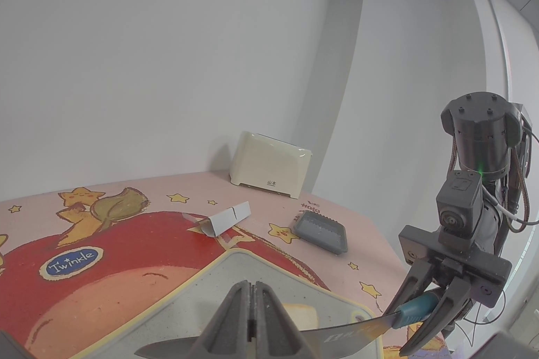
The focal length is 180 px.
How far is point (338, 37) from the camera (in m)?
1.130
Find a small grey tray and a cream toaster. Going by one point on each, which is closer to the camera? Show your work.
Small grey tray: at (313, 228), depth ≈ 35.9 cm
Cream toaster: at (267, 164), depth ≈ 52.0 cm
Comparison: 35.9 < 52.0
Closer to the camera: small grey tray
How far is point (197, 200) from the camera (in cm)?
34.3
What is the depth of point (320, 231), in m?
0.355
